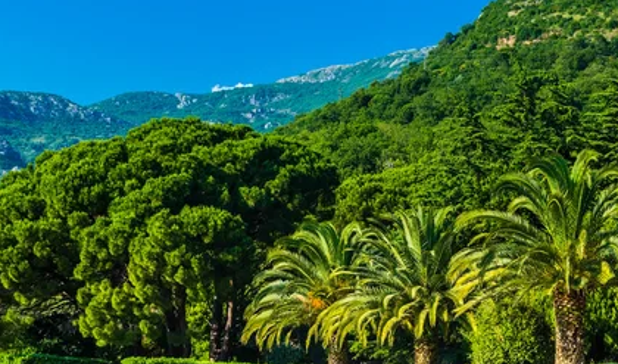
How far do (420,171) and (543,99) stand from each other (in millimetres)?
11519

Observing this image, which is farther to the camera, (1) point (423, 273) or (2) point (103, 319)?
(2) point (103, 319)

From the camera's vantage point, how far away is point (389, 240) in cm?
3787

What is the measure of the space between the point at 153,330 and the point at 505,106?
1021 inches

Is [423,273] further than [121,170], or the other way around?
[121,170]

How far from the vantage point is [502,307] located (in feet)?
108

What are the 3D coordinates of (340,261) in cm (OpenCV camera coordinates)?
(134, 335, 4022)

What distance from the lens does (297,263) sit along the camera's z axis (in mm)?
40991

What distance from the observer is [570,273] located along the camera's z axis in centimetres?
2868

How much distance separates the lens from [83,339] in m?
49.0

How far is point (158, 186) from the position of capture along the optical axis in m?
44.2

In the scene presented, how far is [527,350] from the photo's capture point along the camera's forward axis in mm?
32248

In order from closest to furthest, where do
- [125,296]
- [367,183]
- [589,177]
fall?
[589,177], [125,296], [367,183]

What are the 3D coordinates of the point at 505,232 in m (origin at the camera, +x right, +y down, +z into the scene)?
(6.15, 1.57, 29.73)

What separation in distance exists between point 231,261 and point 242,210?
504 centimetres

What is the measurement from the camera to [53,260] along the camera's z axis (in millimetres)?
45158

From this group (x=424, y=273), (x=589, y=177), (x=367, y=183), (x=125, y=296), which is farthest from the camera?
(x=367, y=183)

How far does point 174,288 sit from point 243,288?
3.49 metres

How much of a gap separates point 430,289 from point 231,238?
11.1m

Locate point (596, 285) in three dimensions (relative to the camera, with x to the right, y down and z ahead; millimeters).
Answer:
(8950, 3206, 29495)

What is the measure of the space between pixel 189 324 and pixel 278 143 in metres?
10.6

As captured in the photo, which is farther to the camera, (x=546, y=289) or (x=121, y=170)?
(x=121, y=170)

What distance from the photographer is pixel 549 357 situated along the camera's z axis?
1302 inches
